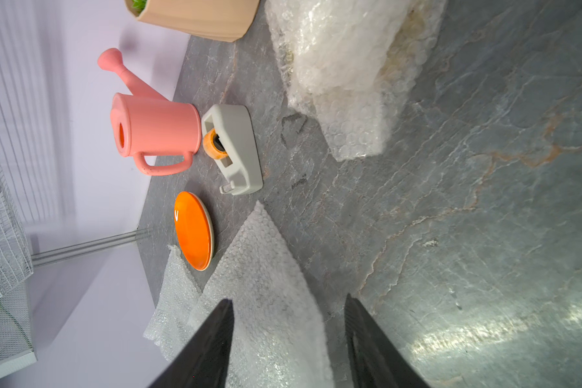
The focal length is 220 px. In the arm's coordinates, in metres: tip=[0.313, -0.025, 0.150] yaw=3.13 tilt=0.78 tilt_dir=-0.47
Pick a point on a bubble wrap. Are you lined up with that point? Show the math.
Bubble wrap: at (379, 51)
Going straight down, the gripper lands at: (388, 233)
Gap right in the picture ≈ -0.005 m
Gap up in the picture ≈ 0.132 m
Picture right, in the arm's axes = (cos(yaw), sin(yaw)) = (cos(3.13), sin(3.13)) = (-1.000, 0.012)
Picture up, in the arm's axes = (-sin(yaw), cos(yaw)) = (-0.012, -1.000)
Move = gap right × picture right + gap up × picture up = -0.005 × (-1.000, 0.012) + 0.132 × (-0.012, -1.000) = (0.003, -0.132) m
New position = tip + move = (0.313, -0.025) + (0.003, -0.132) = (0.316, -0.157) m
Distance to move = √(0.003² + (-0.132)²) = 0.132 m
Lined up (within 0.02 m)? 0.132 ≥ 0.02, so no
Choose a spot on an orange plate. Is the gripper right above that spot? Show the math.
Orange plate: at (193, 222)
Going straight down, the gripper lands at: (388, 233)
Gap right in the picture ≈ -0.369 m
Gap up in the picture ≈ -0.063 m, ignoring height (the point only appears above the landing spot because of the viewpoint)
Picture right, in the arm's axes = (cos(yaw), sin(yaw)) = (cos(3.13), sin(3.13)) = (-1.000, 0.012)
Picture up, in the arm's axes = (-sin(yaw), cos(yaw)) = (-0.012, -1.000)
Move = gap right × picture right + gap up × picture up = -0.369 × (-1.000, 0.012) + (-0.063) × (-0.012, -1.000) = (0.370, 0.059) m
New position = tip + move = (0.313, -0.025) + (0.370, 0.059) = (0.683, 0.034) m
Distance to move = √(0.370² + 0.059²) = 0.375 m
Lined up (within 0.02 m)? 0.375 ≥ 0.02, so no
